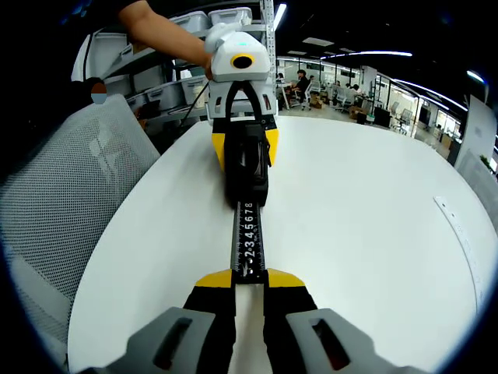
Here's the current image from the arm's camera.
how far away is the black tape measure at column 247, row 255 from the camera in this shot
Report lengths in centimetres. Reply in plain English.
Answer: The estimated depth of the black tape measure at column 247, row 255 from the camera is 13.0 centimetres.
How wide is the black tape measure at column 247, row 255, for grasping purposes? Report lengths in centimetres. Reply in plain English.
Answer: The real width of the black tape measure at column 247, row 255 is roughly 2.6 centimetres.
